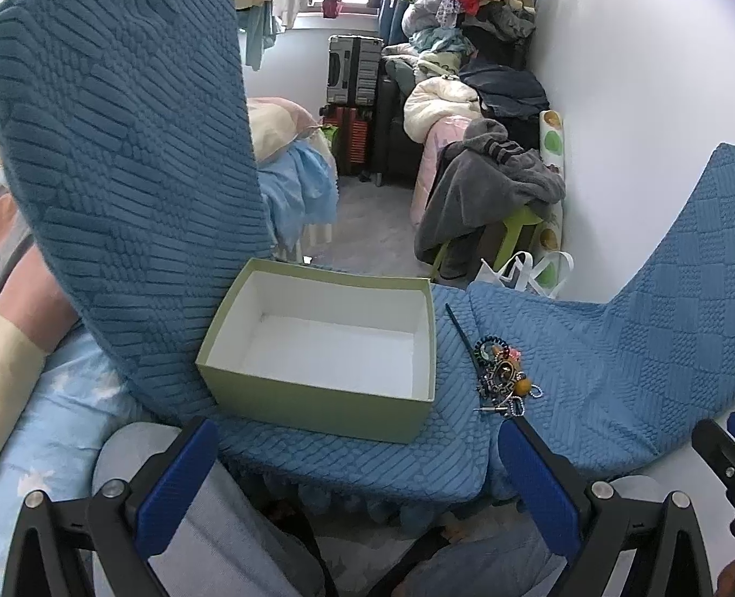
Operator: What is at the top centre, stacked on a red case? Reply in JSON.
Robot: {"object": "silver-grey suitcase"}
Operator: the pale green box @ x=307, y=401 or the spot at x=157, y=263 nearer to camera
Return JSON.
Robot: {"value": "spot at x=157, y=263"}
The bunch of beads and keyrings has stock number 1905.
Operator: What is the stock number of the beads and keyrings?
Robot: Stock number 1905
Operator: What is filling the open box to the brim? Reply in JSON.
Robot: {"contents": null, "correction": "The open box is empty."}
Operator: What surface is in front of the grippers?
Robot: It is a surface covered with a blue textured cloth, in a cluttered room.
